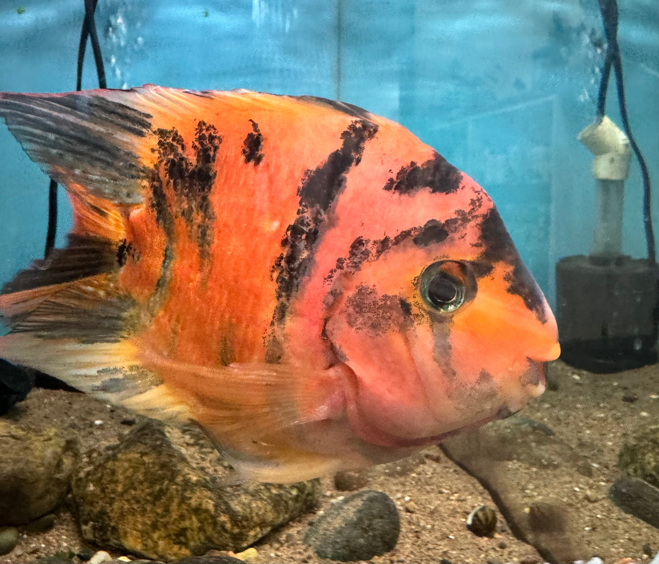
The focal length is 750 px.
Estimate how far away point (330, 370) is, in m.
0.138
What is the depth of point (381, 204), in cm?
14.1
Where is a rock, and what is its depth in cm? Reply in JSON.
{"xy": [177, 497], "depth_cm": 28.8}
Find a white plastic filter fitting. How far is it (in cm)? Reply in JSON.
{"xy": [608, 149], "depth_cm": 40.3}
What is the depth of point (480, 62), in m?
0.360
